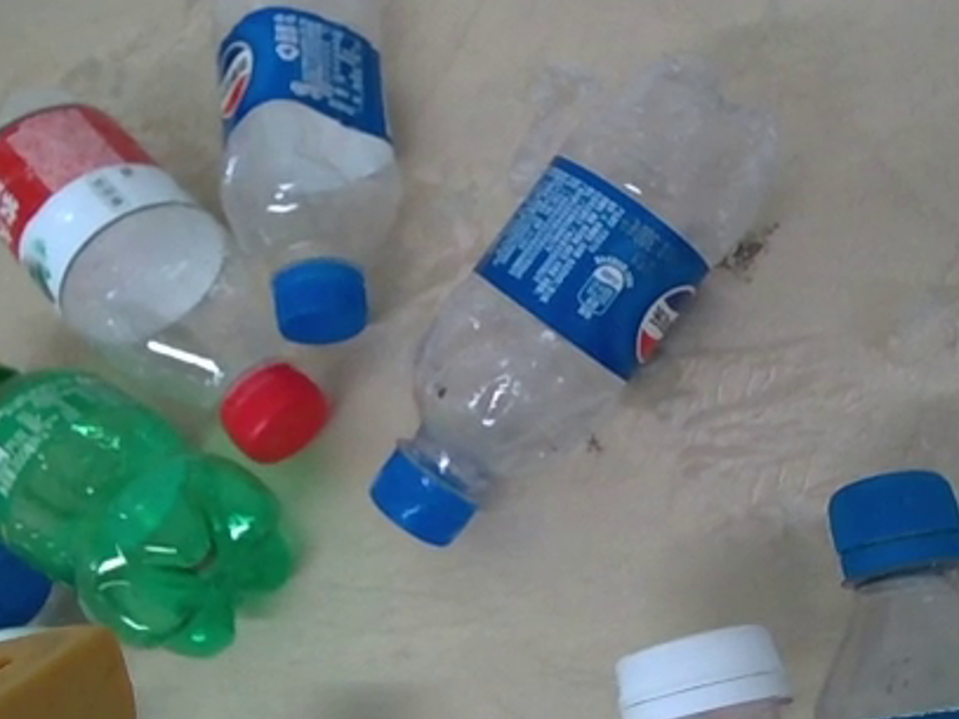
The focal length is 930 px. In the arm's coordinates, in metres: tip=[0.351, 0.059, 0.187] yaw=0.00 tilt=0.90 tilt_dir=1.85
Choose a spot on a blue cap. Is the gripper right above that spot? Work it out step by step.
Blue cap: at (898, 522)
Going straight down, the gripper lands at: (789, 698)
Gap right in the picture ~ 0.028 m
Gap up in the picture ~ 0.038 m
Picture right, in the arm's axes = (cos(yaw), sin(yaw)) = (cos(0.00), sin(0.00)) = (1.000, 0.000)
Picture up, in the arm's axes = (-sin(yaw), cos(yaw)) = (0.000, 1.000)
Move = gap right * picture right + gap up * picture up = 0.028 * (1.000, 0.000) + 0.038 * (0.000, 1.000) = (0.028, 0.038) m
Goal = tip + move = (0.351, 0.059) + (0.028, 0.038) = (0.379, 0.097) m
Distance to move = sqrt(0.028**2 + 0.038**2) = 0.047 m
Lined up (within 0.02 m)? 0.047 >= 0.02, so no
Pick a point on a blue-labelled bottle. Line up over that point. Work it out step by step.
Blue-labelled bottle: at (651, 196)
Going straight down, the gripper lands at: (789, 698)
Gap right in the picture ~ -0.024 m
Gap up in the picture ~ 0.126 m
Picture right, in the arm's axes = (cos(yaw), sin(yaw)) = (cos(0.00), sin(0.00)) = (1.000, 0.000)
Picture up, in the arm's axes = (-sin(yaw), cos(yaw)) = (0.000, 1.000)
Move = gap right * picture right + gap up * picture up = -0.024 * (1.000, 0.000) + 0.126 * (0.000, 1.000) = (-0.024, 0.126) m
Goal = tip + move = (0.351, 0.059) + (-0.024, 0.126) = (0.327, 0.185) m
Distance to move = sqrt((-0.024)**2 + 0.126**2) = 0.128 m
Lined up already (within 0.02 m)? 0.128 >= 0.02, so no
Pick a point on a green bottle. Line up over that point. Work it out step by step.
Green bottle: at (163, 533)
Going straight down, the gripper lands at: (789, 698)
Gap right in the picture ~ -0.178 m
Gap up in the picture ~ 0.045 m
Picture right, in the arm's axes = (cos(yaw), sin(yaw)) = (cos(0.00), sin(0.00)) = (1.000, 0.000)
Picture up, in the arm's axes = (-sin(yaw), cos(yaw)) = (0.000, 1.000)
Move = gap right * picture right + gap up * picture up = -0.178 * (1.000, 0.000) + 0.045 * (0.000, 1.000) = (-0.178, 0.045) m
Goal = tip + move = (0.351, 0.059) + (-0.178, 0.045) = (0.173, 0.104) m
Distance to move = sqrt((-0.178)**2 + 0.045**2) = 0.184 m
Lined up already (within 0.02 m)? 0.184 >= 0.02, so no
